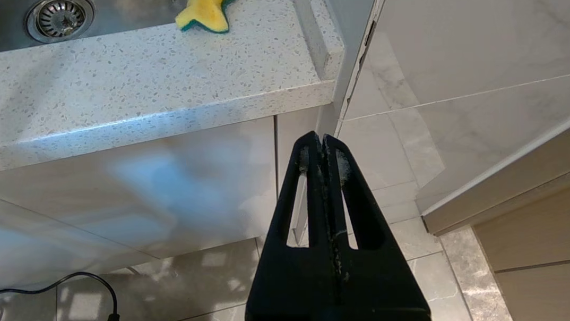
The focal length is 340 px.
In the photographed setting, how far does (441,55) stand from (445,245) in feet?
3.036

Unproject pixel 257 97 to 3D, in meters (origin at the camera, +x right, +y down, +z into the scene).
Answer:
(-0.024, -0.054, 0.294)

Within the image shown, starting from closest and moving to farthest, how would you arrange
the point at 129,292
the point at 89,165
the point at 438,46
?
the point at 438,46, the point at 89,165, the point at 129,292

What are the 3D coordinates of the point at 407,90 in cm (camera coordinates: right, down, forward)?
(11.2, -6.4, 31.3)

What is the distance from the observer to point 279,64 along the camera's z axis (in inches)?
11.98

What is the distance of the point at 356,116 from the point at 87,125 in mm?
239

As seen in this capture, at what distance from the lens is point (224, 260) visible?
3.355ft

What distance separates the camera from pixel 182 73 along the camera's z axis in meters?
0.302

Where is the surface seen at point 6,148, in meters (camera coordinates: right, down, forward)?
(-0.228, -0.010, 0.280)

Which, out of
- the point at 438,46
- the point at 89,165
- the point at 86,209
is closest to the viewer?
the point at 438,46

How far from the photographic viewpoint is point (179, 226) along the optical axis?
72.9 centimetres

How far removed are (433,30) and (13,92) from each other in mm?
345

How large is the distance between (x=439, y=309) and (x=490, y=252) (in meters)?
0.226

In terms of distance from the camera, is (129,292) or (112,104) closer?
(112,104)

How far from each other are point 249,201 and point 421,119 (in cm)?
38.3

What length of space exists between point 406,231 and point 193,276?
2.161 ft

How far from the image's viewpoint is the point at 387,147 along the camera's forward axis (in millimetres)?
455

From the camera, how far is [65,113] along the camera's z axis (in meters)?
0.288

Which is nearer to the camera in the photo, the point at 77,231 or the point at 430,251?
the point at 77,231

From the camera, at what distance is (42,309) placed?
0.988 metres

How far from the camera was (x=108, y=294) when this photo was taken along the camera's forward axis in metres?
1.000

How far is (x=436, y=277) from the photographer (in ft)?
3.408

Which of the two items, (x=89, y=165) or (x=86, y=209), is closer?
(x=89, y=165)
